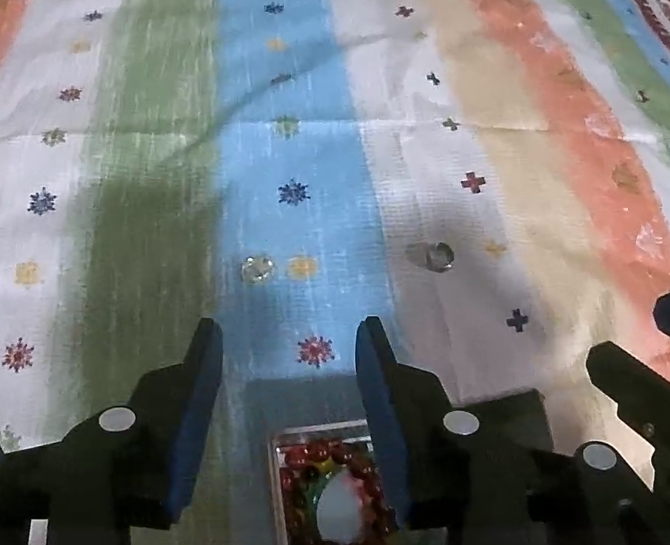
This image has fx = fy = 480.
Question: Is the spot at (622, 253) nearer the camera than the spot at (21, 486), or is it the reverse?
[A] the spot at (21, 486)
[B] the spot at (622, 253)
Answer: A

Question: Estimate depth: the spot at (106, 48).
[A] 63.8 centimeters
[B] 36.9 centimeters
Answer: B

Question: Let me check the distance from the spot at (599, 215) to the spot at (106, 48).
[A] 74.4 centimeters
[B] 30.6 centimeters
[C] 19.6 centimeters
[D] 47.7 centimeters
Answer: D

